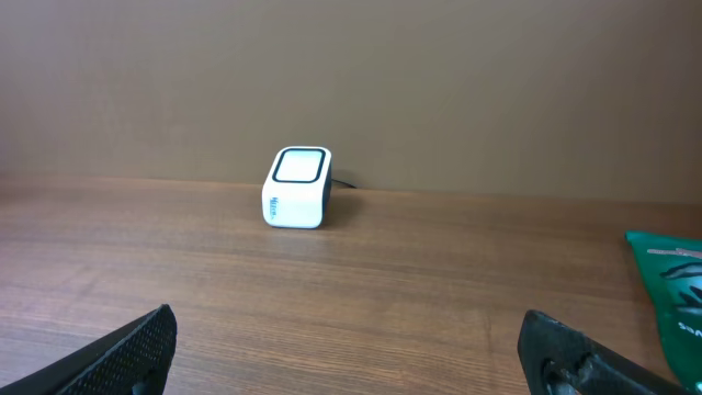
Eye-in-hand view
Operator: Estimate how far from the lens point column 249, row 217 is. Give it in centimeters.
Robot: 56.0 cm.
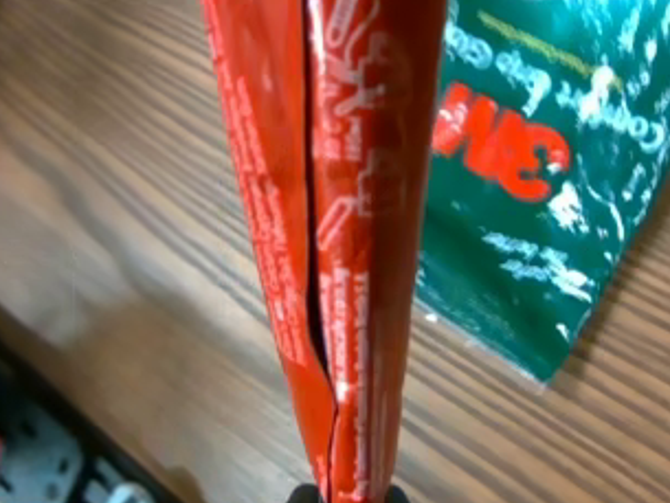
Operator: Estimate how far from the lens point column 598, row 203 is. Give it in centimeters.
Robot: 27.7 cm.
